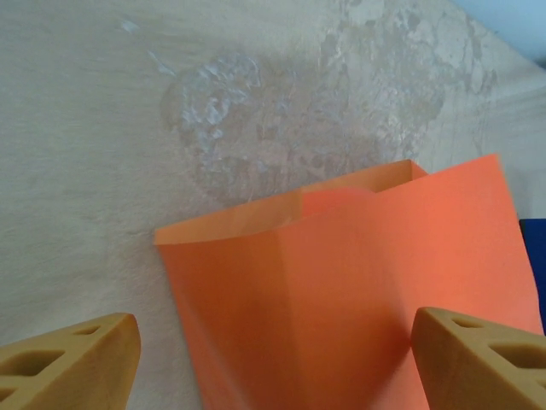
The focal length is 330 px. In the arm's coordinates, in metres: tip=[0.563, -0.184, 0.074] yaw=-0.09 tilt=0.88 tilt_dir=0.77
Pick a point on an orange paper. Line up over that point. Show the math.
Orange paper: at (300, 286)
Where the gripper would land: (272, 324)
Gap right in the picture ≈ -0.007 m (as if seen from straight overhead; perspective puts the point's pixel right of the landing spot)
Gap up in the picture ≈ 0.012 m
Picture right, in the arm's axes = (cos(yaw), sin(yaw)) = (cos(-0.09), sin(-0.09)) = (0.996, -0.090)
Picture up, in the arm's axes = (-sin(yaw), cos(yaw)) = (0.090, 0.996)
Move = gap right × picture right + gap up × picture up = -0.007 × (0.996, -0.090) + 0.012 × (0.090, 0.996) = (-0.006, 0.013) m
New position = tip + move = (0.563, -0.184) + (-0.006, 0.013) = (0.557, -0.171) m
Distance to move = √((-0.006)² + 0.013²) = 0.014 m
Lined up before the move (within 0.02 m)? 0.014 < 0.02, so yes
